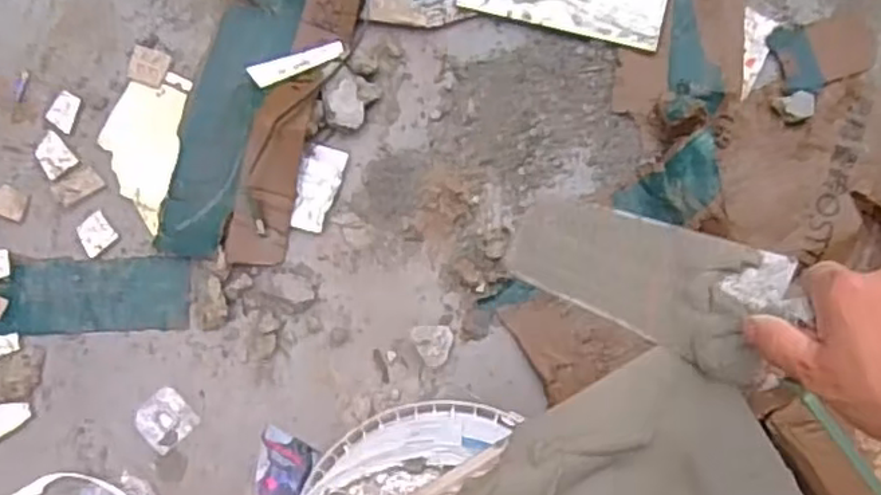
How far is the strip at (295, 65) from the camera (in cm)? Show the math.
Opposite edges: (249, 79), (345, 51)
Actual size ≈ 12.2 cm
Size in the image = √((345 − 249)² + (79 − 51)²) = 100 px
Focal length ≈ 800 px
Distance = focal length × actual size ÷ size in the image = 800 × 12.2 ÷ 100 = 97.6 cm
